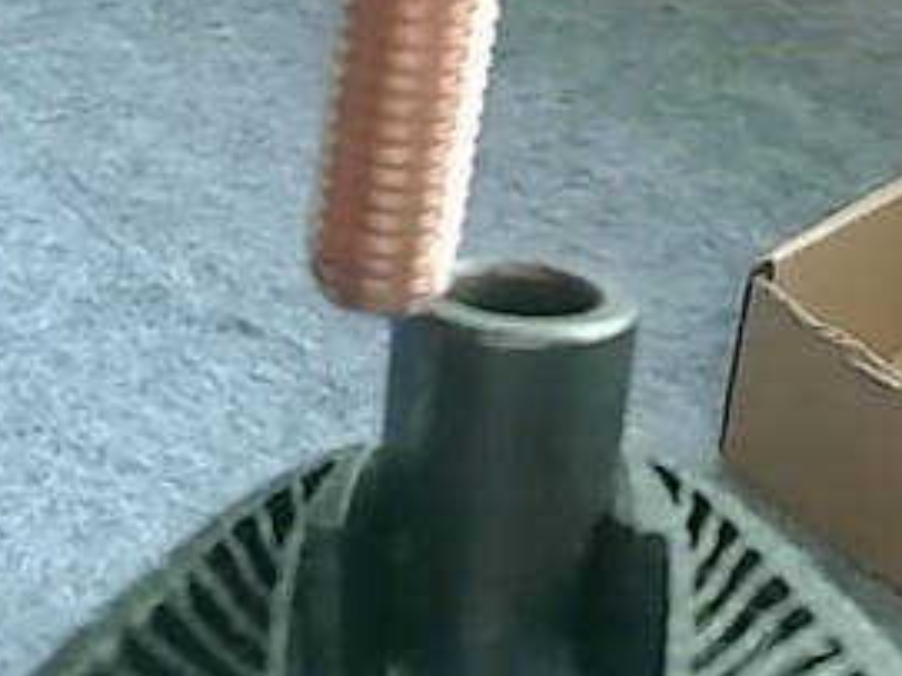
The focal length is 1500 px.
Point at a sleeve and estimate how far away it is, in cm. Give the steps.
Position in the image: (507, 501)
Edge pixels: (347, 517), (630, 517)
Apparent size = 630 - 347 = 283 px
Actual size ~ 2.1 cm
Distance from the camera = focal length * actual size / apparent size = 1500 * 2.1 / 283 = 11.1 cm
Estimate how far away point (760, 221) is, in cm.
39.6
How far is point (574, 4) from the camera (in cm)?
49.5
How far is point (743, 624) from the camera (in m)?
0.101
